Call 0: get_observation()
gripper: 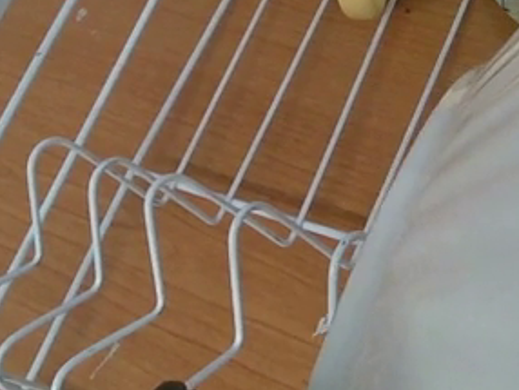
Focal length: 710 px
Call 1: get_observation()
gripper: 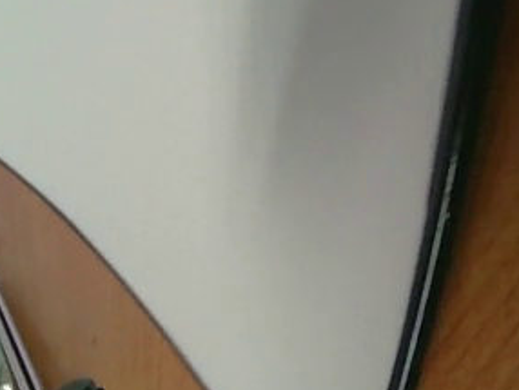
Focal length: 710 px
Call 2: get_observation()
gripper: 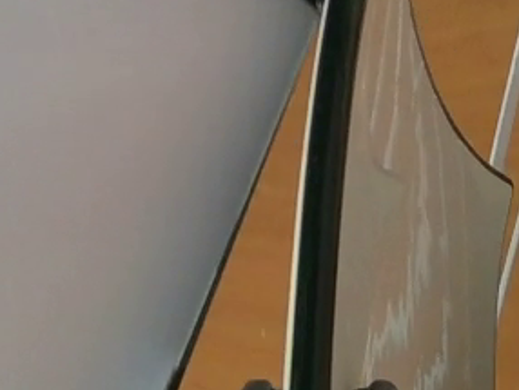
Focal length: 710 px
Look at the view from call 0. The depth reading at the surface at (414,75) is 30.0cm.
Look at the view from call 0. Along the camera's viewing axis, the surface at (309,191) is 29.7cm out.
